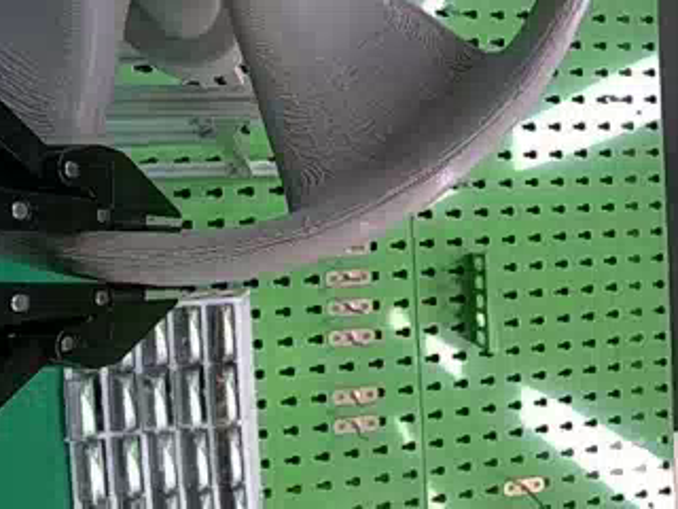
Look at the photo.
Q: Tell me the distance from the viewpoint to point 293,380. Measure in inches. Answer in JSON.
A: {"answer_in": 29.6}
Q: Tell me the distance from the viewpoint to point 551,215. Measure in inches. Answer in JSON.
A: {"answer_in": 31.4}
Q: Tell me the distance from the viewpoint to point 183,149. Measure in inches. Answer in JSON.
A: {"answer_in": 29.0}
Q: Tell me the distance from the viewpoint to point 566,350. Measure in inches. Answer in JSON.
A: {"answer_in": 31.5}
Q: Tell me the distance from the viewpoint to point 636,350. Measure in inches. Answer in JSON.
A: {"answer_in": 31.9}
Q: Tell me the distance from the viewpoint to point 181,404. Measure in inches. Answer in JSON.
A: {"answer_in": 22.9}
